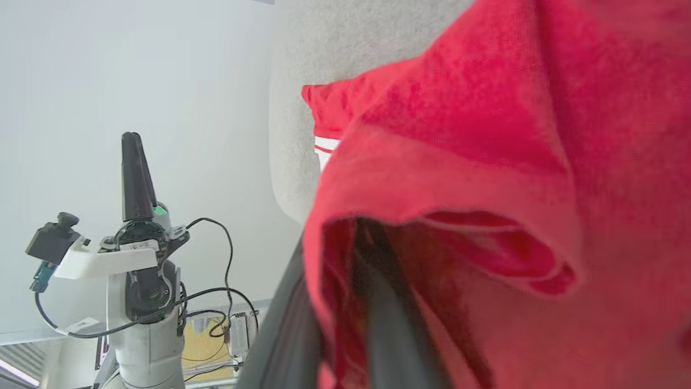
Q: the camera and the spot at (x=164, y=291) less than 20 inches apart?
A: Yes
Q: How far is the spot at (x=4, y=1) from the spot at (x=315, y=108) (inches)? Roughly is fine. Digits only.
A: 35
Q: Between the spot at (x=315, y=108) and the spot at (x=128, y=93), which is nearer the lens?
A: spot at (x=315, y=108)
